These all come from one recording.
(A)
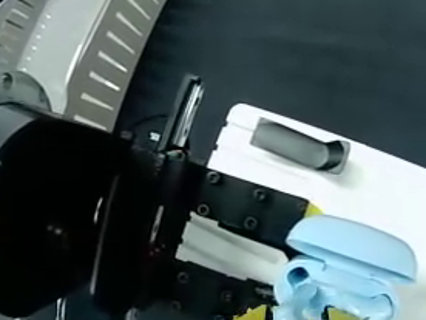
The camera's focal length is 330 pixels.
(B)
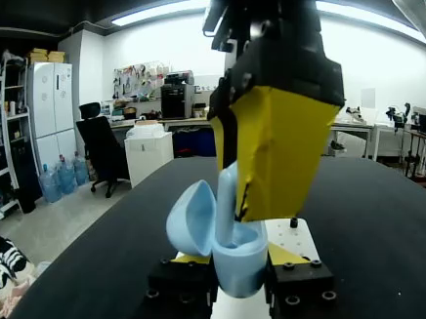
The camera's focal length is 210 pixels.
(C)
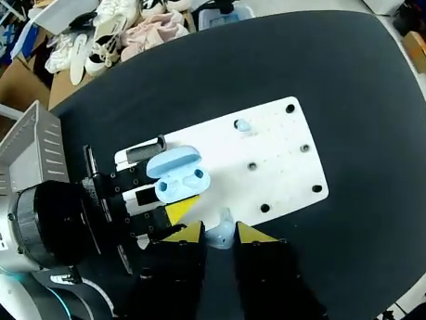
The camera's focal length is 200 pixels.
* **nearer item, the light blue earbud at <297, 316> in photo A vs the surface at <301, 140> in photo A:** light blue earbud at <297, 316> in photo A
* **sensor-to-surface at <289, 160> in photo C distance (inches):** 10.2
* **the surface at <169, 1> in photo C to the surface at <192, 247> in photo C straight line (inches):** 31.1
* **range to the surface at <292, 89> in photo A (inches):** 9.8
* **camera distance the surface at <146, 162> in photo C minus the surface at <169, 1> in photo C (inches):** -14.4
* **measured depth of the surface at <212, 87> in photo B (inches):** 117.0
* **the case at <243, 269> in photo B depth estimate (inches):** 2.9
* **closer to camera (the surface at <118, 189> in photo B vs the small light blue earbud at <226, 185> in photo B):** small light blue earbud at <226, 185> in photo B
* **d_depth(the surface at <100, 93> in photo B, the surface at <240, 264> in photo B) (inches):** 126.9
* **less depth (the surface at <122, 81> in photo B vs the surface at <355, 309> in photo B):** surface at <355, 309> in photo B
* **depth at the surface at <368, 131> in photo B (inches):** 73.2
